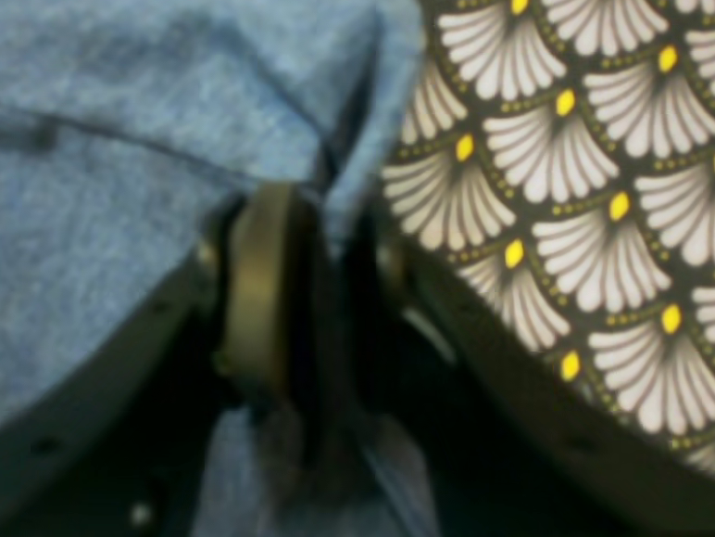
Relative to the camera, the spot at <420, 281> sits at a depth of 8.8 cm.
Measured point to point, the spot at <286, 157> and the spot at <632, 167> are 8.4 cm apart.
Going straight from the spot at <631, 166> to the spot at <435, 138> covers 4.8 cm.
